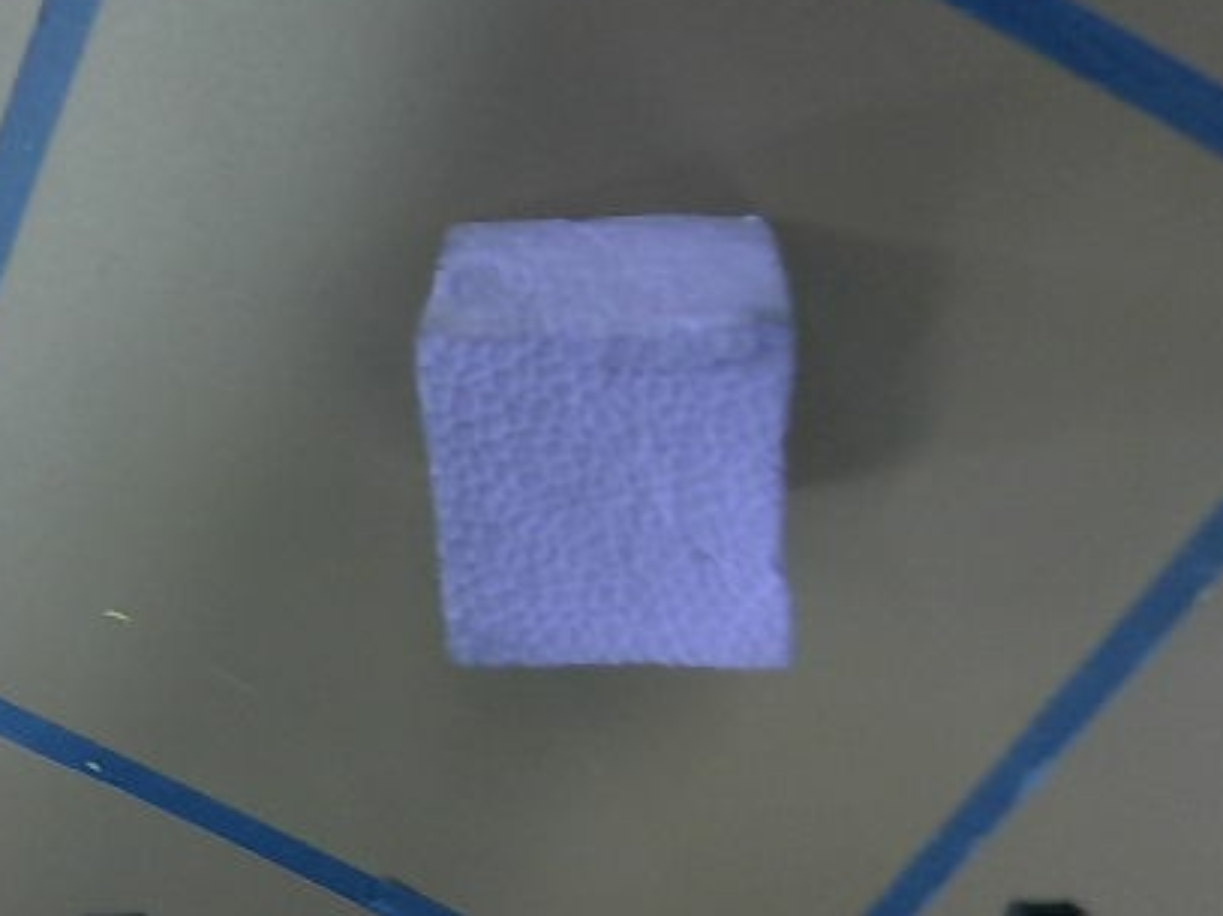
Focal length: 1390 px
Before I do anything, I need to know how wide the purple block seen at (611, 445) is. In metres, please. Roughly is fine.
I'd estimate 0.05 metres.
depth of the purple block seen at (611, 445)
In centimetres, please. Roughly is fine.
21 centimetres from the camera.
